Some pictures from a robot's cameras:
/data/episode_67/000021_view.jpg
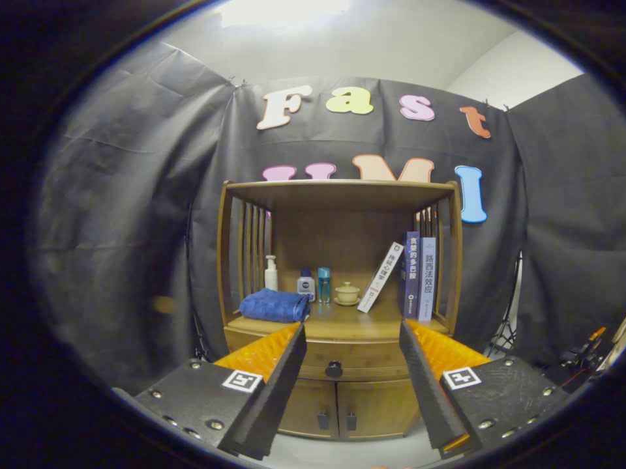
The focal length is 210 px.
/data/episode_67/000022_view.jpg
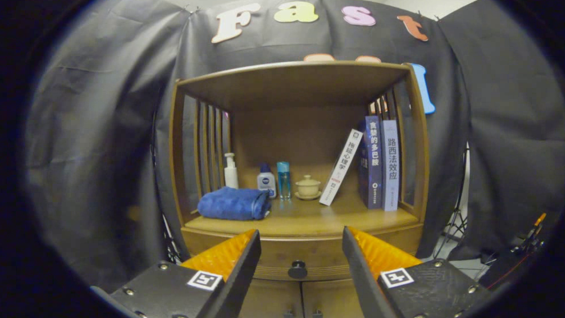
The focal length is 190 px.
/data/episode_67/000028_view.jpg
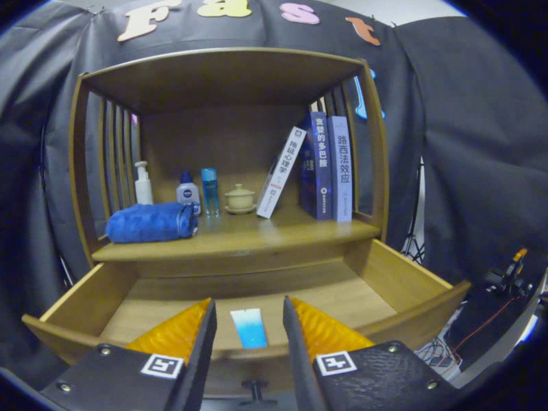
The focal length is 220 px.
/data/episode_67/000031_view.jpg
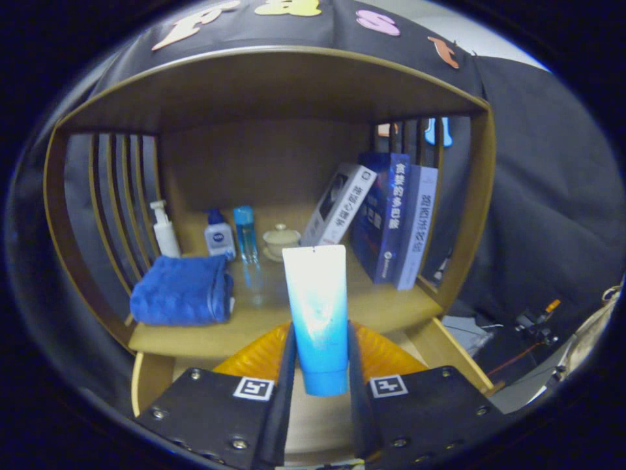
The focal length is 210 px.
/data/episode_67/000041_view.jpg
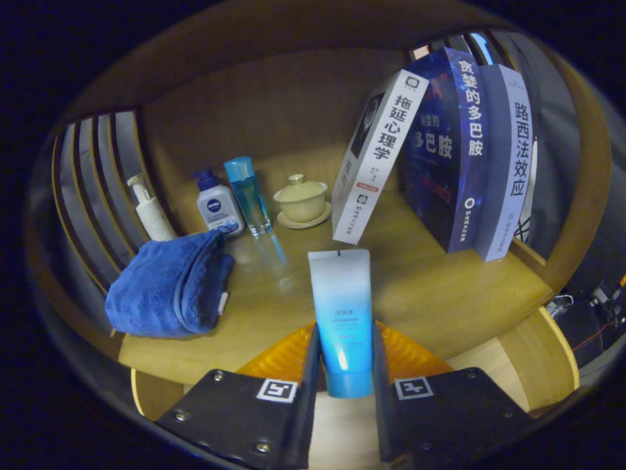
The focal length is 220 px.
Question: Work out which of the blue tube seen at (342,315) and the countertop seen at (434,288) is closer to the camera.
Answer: The blue tube

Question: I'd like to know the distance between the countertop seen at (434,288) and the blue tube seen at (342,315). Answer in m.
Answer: 0.117 meters

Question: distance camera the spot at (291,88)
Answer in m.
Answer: 0.286 meters

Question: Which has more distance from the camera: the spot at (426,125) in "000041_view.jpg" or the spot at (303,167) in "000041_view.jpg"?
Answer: The spot at (303,167) in "000041_view.jpg"

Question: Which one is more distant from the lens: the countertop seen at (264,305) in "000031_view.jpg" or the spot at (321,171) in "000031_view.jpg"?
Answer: The spot at (321,171) in "000031_view.jpg"

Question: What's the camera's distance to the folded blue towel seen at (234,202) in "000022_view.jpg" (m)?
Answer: 0.430 meters

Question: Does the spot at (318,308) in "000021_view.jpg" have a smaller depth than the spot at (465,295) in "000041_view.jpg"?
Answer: No

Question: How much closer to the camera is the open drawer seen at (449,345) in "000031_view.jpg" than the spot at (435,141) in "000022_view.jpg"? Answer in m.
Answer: 0.402 meters

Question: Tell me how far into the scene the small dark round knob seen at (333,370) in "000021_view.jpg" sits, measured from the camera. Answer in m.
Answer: 0.350 meters

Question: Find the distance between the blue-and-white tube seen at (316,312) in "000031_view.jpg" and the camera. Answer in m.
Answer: 0.119 meters

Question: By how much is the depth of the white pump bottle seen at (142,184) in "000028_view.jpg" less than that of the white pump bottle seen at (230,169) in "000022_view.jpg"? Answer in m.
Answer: 0.105 meters

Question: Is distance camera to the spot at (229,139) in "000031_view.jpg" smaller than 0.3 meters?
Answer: No

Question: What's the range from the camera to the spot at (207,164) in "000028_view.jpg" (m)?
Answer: 0.639 meters

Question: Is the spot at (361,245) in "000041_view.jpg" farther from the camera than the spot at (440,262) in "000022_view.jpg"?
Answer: Yes

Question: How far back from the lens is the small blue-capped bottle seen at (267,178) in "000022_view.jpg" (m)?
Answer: 0.628 meters

